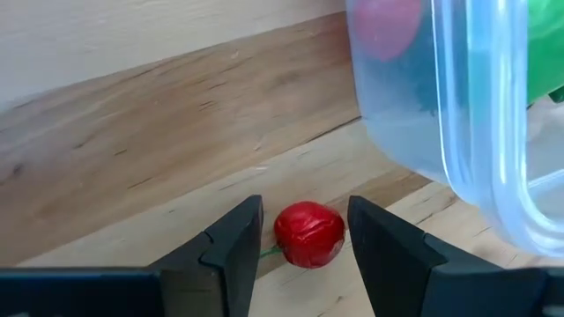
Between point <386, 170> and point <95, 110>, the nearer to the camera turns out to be point <95, 110>.
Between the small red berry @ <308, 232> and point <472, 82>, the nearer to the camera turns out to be point <472, 82>.
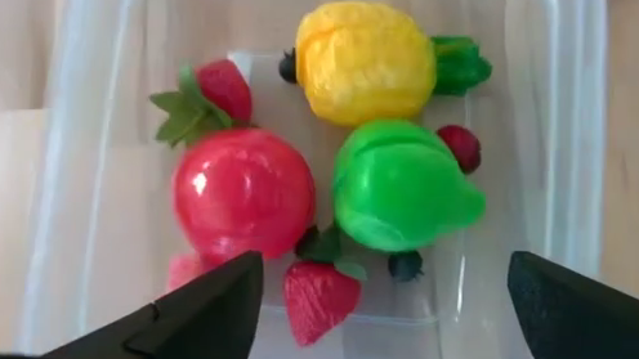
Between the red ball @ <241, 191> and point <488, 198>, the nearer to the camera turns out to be the red ball @ <241, 191>.
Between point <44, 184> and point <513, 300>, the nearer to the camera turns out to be point <513, 300>.
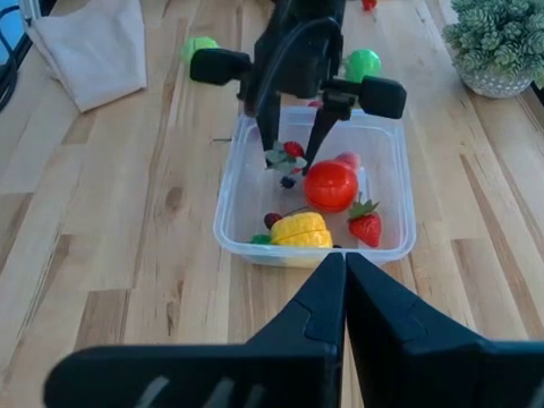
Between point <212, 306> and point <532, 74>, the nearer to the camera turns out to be point <212, 306>.
